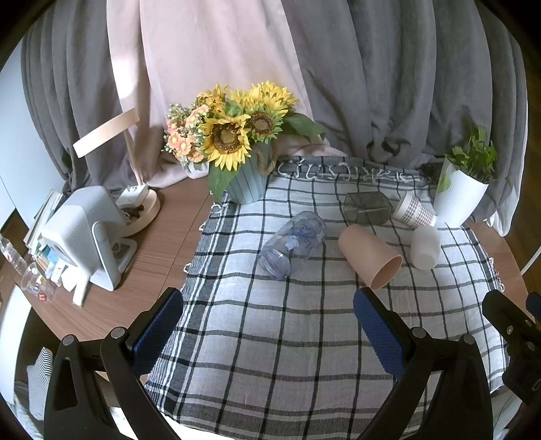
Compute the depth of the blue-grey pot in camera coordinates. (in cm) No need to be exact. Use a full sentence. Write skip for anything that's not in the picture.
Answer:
The camera sees the blue-grey pot at a depth of 45 centimetres.
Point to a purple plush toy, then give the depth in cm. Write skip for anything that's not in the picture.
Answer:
skip
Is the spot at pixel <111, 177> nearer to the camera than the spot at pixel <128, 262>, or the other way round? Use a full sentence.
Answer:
Between the spot at pixel <111, 177> and the spot at pixel <128, 262>, the nearer to the camera turns out to be the spot at pixel <128, 262>.
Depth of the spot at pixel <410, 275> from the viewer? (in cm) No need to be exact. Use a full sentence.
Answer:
The spot at pixel <410, 275> appears at a camera distance of 32 centimetres.
